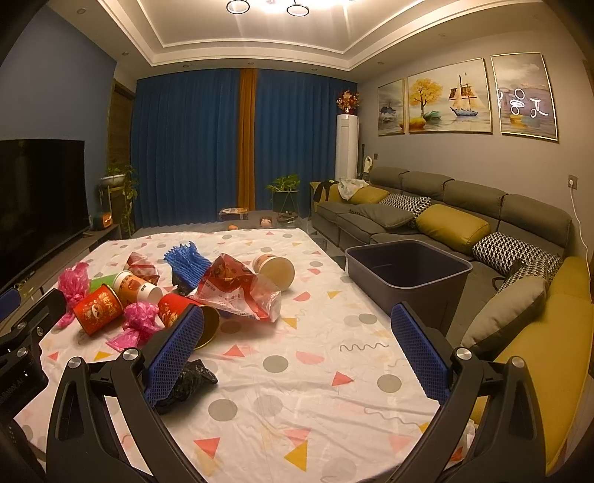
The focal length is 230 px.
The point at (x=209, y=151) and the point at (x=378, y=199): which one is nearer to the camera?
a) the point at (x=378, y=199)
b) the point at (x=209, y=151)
a)
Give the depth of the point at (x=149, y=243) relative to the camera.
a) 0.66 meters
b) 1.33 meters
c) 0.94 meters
a)
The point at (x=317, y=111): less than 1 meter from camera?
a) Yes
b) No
b)
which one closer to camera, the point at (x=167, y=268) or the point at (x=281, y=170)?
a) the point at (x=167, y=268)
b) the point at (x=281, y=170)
a)
